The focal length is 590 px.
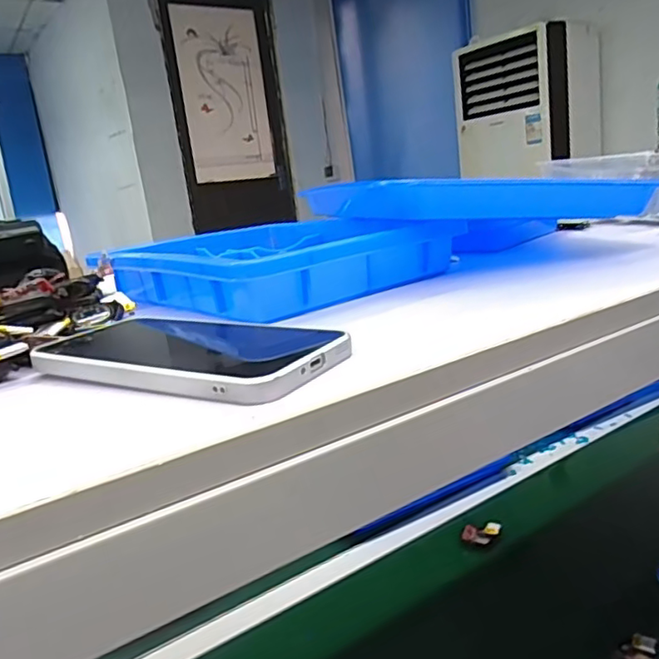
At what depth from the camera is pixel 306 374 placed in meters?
0.257

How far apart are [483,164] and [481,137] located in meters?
0.101

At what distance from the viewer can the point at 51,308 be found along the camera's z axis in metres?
0.392

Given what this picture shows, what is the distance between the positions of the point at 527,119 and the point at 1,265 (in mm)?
1878

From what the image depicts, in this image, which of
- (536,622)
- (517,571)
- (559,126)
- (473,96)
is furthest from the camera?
(473,96)

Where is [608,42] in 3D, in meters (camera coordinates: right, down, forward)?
(0.989, -1.018, 2.090)

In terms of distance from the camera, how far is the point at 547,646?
2.085 ft

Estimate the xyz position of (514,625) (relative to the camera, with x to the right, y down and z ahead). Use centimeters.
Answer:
(21.2, 33.8, 67.3)

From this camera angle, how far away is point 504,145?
88.03 inches

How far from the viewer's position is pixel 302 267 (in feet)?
1.247

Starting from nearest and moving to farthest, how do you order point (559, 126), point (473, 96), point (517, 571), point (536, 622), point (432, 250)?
point (432, 250)
point (536, 622)
point (517, 571)
point (559, 126)
point (473, 96)

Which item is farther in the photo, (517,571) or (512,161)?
(512,161)

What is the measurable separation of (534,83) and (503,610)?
6.305 feet

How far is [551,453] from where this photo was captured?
1006 millimetres

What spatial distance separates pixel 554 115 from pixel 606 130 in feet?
0.882

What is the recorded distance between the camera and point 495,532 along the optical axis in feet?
2.622

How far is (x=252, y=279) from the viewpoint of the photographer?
0.369 m

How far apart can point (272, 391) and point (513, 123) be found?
2207mm

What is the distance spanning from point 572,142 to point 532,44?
1.222 ft

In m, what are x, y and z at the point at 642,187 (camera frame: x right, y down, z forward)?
(0.243, -0.110, 0.457)

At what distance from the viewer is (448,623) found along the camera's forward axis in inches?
27.49

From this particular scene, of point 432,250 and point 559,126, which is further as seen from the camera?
point 559,126

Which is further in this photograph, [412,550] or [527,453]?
[527,453]
